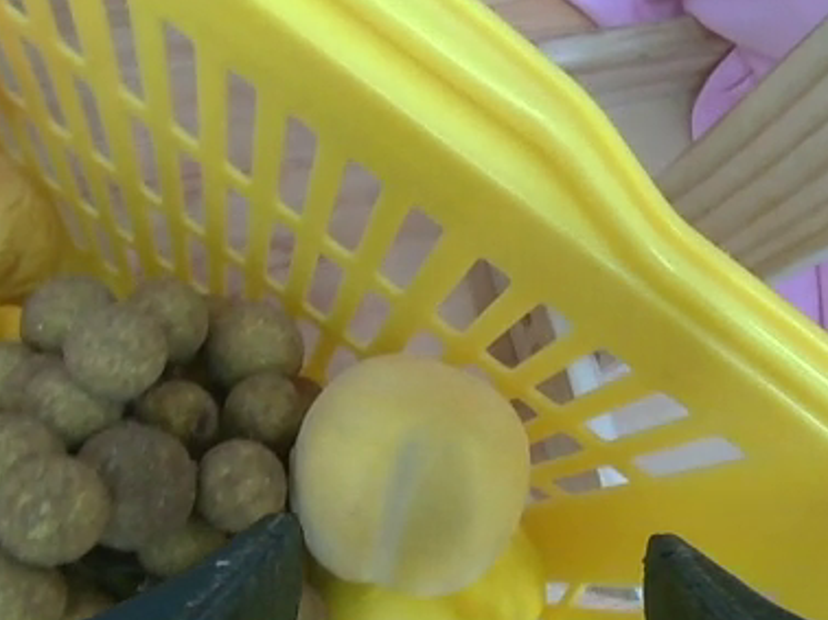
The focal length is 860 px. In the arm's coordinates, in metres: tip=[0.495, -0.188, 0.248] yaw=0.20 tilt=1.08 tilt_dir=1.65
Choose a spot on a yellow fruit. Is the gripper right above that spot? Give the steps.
Yellow fruit: at (408, 463)
Spot straight below the gripper: (418, 554)
Offset right in the picture ≈ -0.004 m
Offset up in the picture ≈ 0.019 m
Picture right, in the arm's axes = (cos(yaw), sin(yaw)) = (cos(0.20), sin(0.20)) = (0.980, 0.199)
Picture up, in the arm's axes = (-sin(yaw), cos(yaw)) = (-0.199, 0.980)
Move = offset right × picture right + offset up × picture up = -0.004 × (0.980, 0.199) + 0.019 × (-0.199, 0.980) = (-0.008, 0.018) m
Target = tip + move = (0.495, -0.188) + (-0.008, 0.018) = (0.487, -0.170) m
Length of the move = √((-0.008)² + 0.018²) = 0.01970 m
Lined up (within 0.02 m)? 0.01970 < 0.02, so yes
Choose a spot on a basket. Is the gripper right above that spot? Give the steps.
Basket: at (301, 123)
Spot straight below the gripper: (418, 554)
Offset right in the picture ≈ -0.033 m
Offset up in the picture ≈ 0.080 m
Picture right, in the arm's axes = (cos(yaw), sin(yaw)) = (cos(0.20), sin(0.20)) = (0.980, 0.199)
Picture up, in the arm's axes = (-sin(yaw), cos(yaw)) = (-0.199, 0.980)
Move = offset right × picture right + offset up × picture up = -0.033 × (0.980, 0.199) + 0.080 × (-0.199, 0.980) = (-0.048, 0.072) m
Target = tip + move = (0.495, -0.188) + (-0.048, 0.072) = (0.447, -0.116) m
Length of the move = √((-0.048)² + 0.072²) = 0.087 m
Lined up (within 0.02 m)? 0.087 ≥ 0.02, so no
